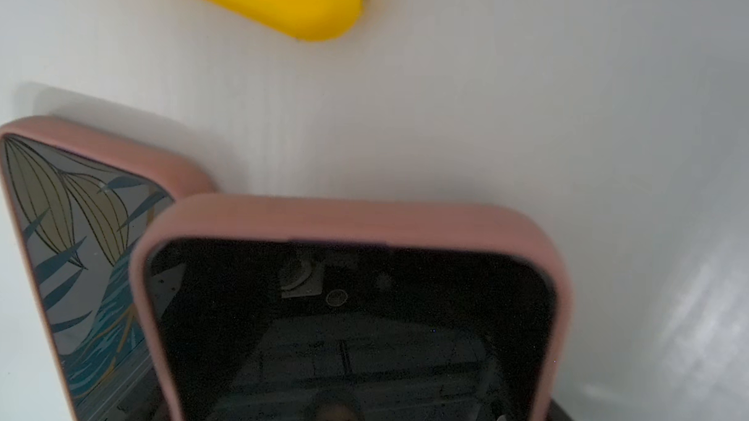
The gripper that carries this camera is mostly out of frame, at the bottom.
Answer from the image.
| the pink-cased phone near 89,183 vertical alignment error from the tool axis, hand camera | 3.5 cm up |
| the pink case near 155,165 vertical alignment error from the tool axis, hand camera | 4.2 cm up |
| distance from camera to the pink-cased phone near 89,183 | 10.9 cm |
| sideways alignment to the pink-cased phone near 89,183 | 6.8 cm left |
